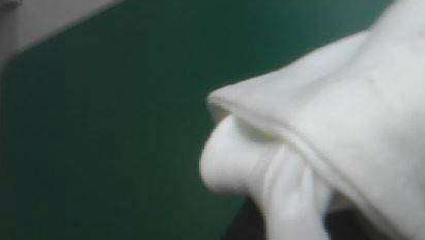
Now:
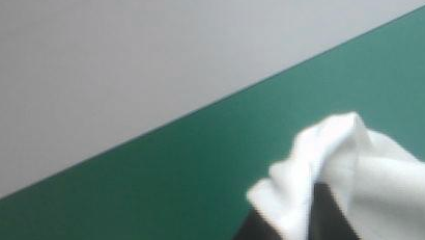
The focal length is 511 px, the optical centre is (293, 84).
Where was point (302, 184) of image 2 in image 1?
moved
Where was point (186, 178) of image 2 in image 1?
[220, 2]
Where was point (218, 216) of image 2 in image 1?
[249, 36]
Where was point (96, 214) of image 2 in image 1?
[137, 35]
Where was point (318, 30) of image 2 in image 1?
out of view
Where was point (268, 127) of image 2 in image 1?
out of view
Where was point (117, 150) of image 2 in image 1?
out of view
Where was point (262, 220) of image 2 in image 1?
on the gripper
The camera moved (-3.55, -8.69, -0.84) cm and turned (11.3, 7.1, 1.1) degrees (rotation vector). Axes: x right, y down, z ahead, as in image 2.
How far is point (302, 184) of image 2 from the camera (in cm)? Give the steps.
Same point in image 1: it moved, so can't triangulate
Estimated depth ~ 11.1 cm
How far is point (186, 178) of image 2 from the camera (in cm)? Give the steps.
Same point in image 1: (220, 2)
Lens distortion: small
Corrected for the turn = (220, 2) rotated by (-11.3, -7.1, -1.1) degrees = (154, 105)
Parallax in y = 105 - 178 = -73 px
Pixels from centre = 105 - 84 = 21 px
Depth = (focal length * move down - pixels from centre * move ahead) / parallax = (511 * (-8.69) - 21 * (-0.84)) / (-73) = (-4440.59 - (-17.64)) / (-73) = -4422.95 / (-73) = 60.6 cm
